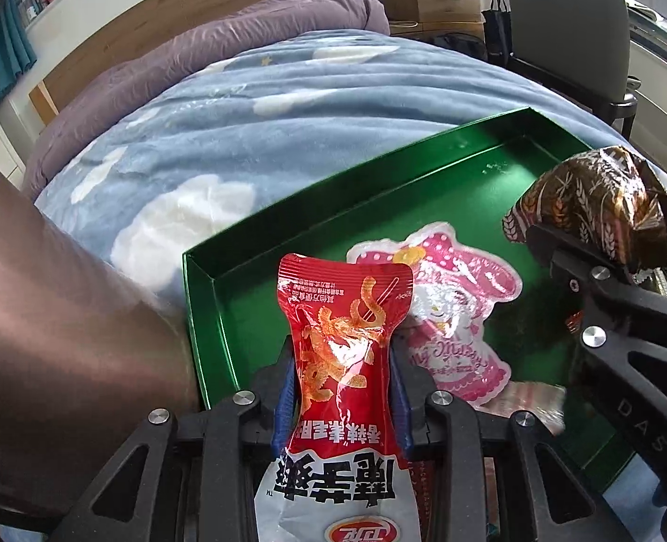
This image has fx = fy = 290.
The spot at (149, 214) lies at roughly 9.6 in from the camera.
The straight-line distance between the spot at (135, 95) and the spot at (232, 242) is 36.6 in.
From the lens, the spot at (234, 390) is about 5.4 in away.
From the lens, the spot at (135, 95) is about 25.1 in away.
